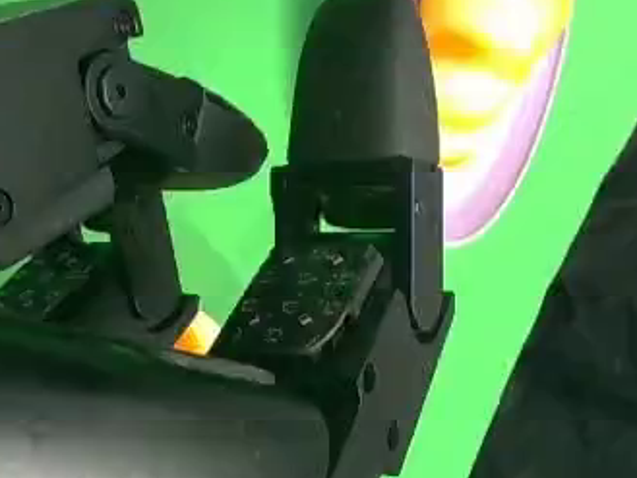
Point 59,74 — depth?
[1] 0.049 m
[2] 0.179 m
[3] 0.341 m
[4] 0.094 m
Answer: [4]
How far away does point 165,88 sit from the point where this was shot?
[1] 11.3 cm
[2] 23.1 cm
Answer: [1]
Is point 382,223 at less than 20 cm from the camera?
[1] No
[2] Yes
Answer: [2]
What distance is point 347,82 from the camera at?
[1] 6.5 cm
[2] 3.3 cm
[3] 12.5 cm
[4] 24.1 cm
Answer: [3]
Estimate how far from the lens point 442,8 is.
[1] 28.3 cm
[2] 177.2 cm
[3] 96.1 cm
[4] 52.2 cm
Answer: [1]
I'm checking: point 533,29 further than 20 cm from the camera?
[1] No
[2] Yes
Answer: [2]
